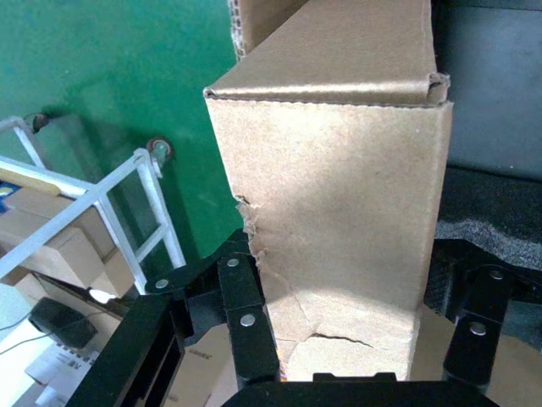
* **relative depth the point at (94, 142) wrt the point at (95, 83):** 0.8 ft
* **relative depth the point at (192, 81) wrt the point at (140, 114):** -0.7 ft
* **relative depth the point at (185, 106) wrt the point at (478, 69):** 3.3 ft
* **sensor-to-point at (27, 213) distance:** 4.1 ft
